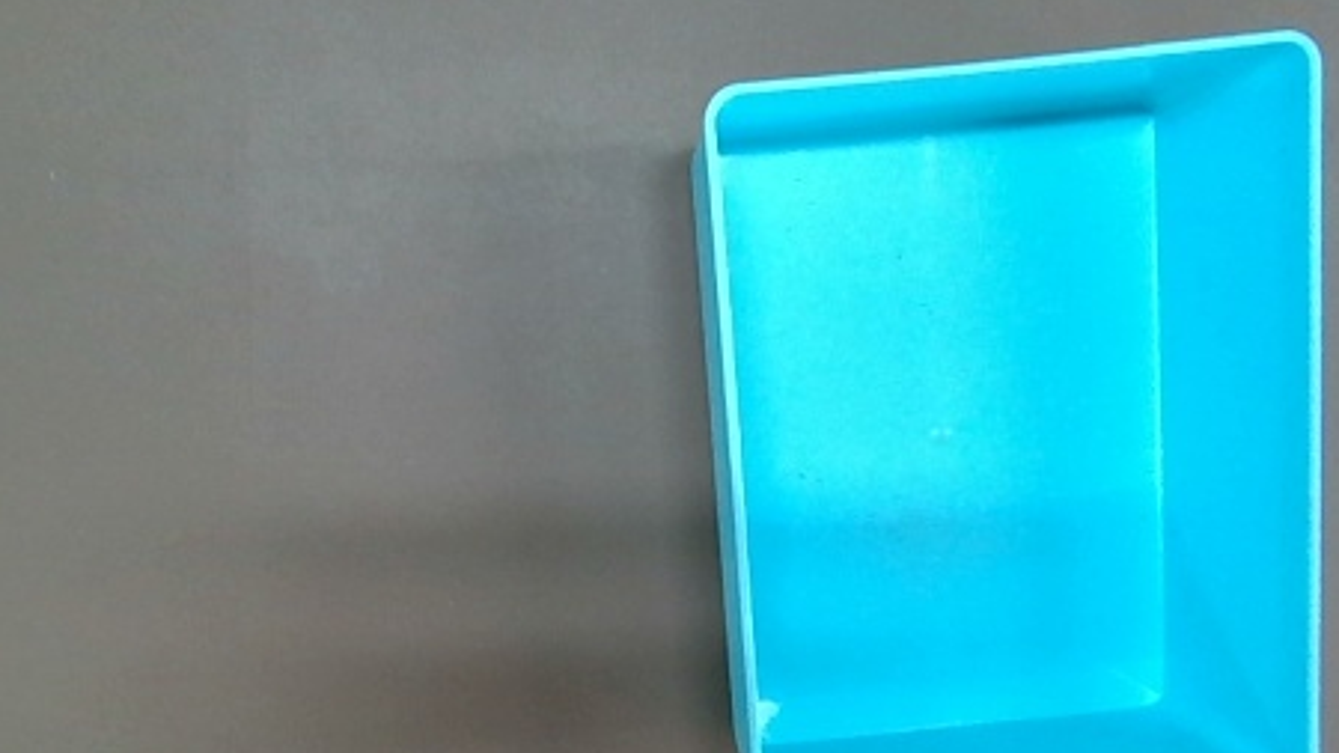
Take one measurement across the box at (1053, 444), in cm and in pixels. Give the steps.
Actual size ~ 24.2 cm
Edges: (717, 469), (1319, 426)
Size in pixels = sqrt((1319 - 717)**2 + (469 - 426)**2) = 604 px
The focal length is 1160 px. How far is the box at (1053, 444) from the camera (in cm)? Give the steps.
Depth = focal length * actual size / size in pixels = 1160 * 24.2 / 604 = 46.5 cm
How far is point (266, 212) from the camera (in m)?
0.547
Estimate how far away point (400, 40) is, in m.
0.536
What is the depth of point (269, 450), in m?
0.563
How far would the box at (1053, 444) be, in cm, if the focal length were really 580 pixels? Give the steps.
Depth = focal length * actual size / size in pixels = 580 * 24.2 / 604 = 23.2 cm
